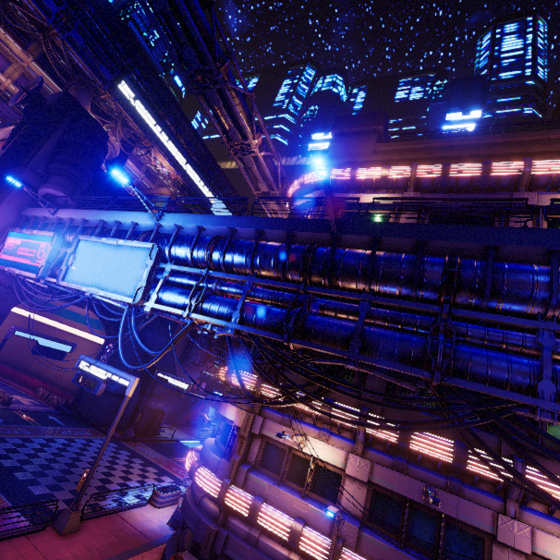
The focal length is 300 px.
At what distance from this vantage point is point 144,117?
153 ft

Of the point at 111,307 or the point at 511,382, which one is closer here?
the point at 511,382

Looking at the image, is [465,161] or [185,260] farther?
[465,161]

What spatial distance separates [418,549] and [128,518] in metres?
15.3

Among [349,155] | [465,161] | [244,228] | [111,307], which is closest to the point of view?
[244,228]

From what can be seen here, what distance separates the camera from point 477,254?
1012 centimetres

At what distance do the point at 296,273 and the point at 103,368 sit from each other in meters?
13.7

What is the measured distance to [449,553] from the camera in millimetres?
10594

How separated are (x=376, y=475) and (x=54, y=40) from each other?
55698mm

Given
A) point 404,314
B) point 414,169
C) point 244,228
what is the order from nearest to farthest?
point 404,314
point 244,228
point 414,169

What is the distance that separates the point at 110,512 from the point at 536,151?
1245 inches

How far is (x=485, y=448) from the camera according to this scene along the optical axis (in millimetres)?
8412

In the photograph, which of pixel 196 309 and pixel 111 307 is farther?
pixel 111 307

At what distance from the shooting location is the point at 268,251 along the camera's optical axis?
12.7 meters

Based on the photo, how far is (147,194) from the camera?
57.4m

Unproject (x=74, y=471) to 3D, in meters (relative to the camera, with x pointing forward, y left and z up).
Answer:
(20.09, 14.21, -13.22)

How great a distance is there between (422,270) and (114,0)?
103 m

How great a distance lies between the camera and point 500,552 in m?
10.0

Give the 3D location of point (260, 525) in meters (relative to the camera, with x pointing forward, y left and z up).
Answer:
(12.34, 0.85, -10.24)

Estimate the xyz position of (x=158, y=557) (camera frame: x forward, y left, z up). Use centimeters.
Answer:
(1436, 597, -1359)

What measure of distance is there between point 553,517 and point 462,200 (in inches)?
432

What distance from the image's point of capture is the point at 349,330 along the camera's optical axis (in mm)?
10726

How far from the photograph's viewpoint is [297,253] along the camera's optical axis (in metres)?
12.1
